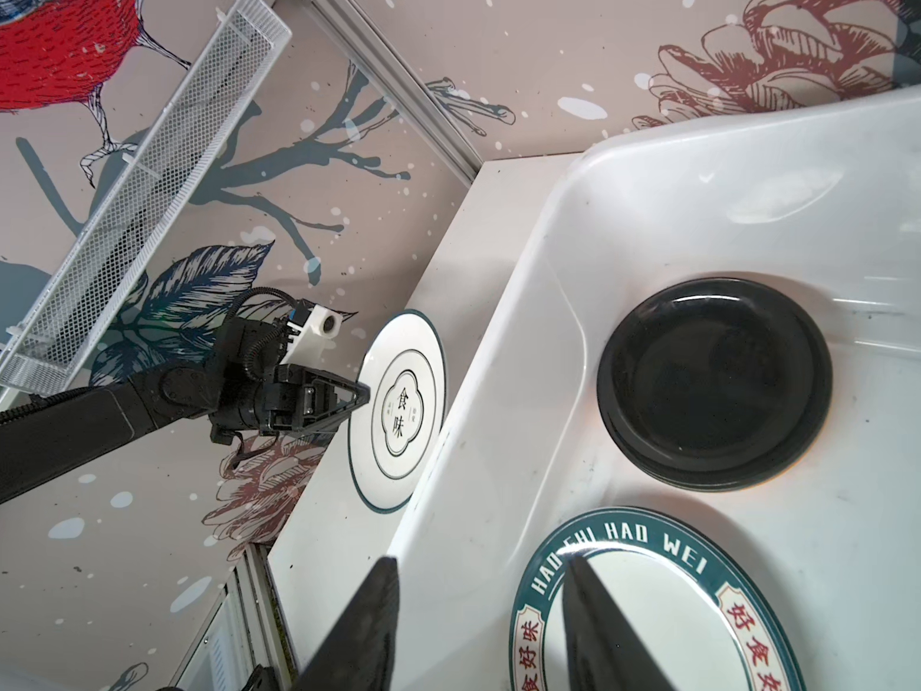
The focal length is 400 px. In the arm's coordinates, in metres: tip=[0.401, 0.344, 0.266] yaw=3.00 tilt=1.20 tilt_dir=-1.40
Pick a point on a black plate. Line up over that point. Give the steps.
Black plate: at (712, 382)
Going straight down, the gripper lands at: (714, 620)
Error right in the picture ≈ 0.045 m
Error up in the picture ≈ 0.135 m
Picture right, in the arm's axes = (cos(yaw), sin(yaw)) = (cos(3.00), sin(3.00)) = (-0.990, 0.141)
Picture up, in the arm's axes = (-sin(yaw), cos(yaw)) = (-0.141, -0.990)
Move = error right * picture right + error up * picture up = 0.045 * (-0.990, 0.141) + 0.135 * (-0.141, -0.990) = (-0.064, -0.127) m
Target = tip + move = (0.401, 0.344) + (-0.064, -0.127) = (0.337, 0.217) m
Distance to move = sqrt((-0.064)^2 + (-0.127)^2) = 0.142 m
Lined up before moving (within 0.02 m)? 0.142 >= 0.02, so no
